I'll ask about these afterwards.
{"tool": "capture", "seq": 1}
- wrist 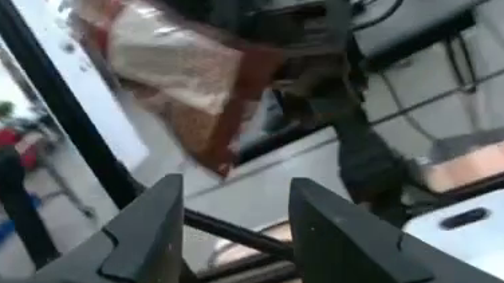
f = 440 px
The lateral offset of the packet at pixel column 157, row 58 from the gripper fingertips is 2.9 cm left.
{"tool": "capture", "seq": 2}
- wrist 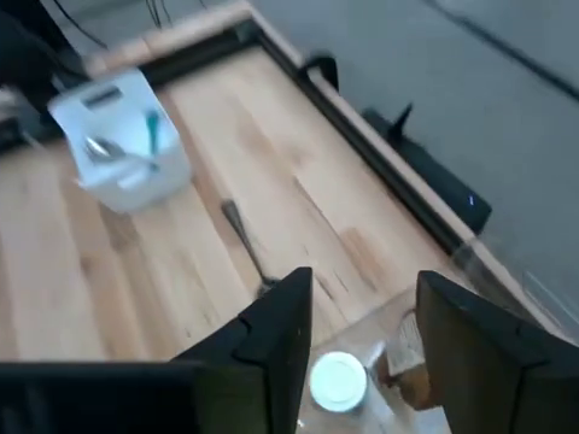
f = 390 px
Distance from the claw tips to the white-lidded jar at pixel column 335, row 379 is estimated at 22.6 cm.
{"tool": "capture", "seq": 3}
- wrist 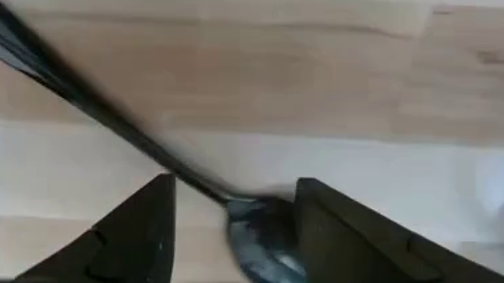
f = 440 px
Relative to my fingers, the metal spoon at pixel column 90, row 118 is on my left.
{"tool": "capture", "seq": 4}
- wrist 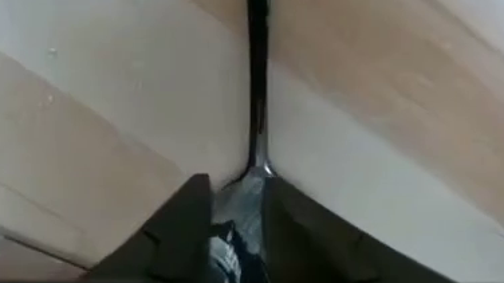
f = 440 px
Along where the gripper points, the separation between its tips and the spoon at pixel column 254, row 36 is 2.0 cm.
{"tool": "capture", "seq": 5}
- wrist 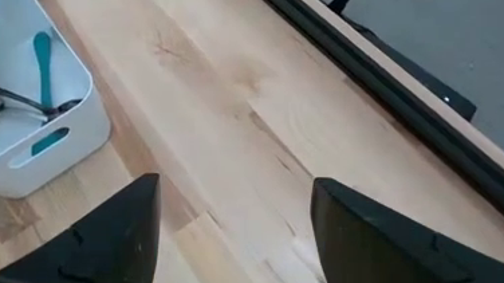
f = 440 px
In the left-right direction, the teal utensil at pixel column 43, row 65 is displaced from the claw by 17.9 cm left.
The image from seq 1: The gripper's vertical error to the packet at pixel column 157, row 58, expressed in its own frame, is 1.4 cm up.
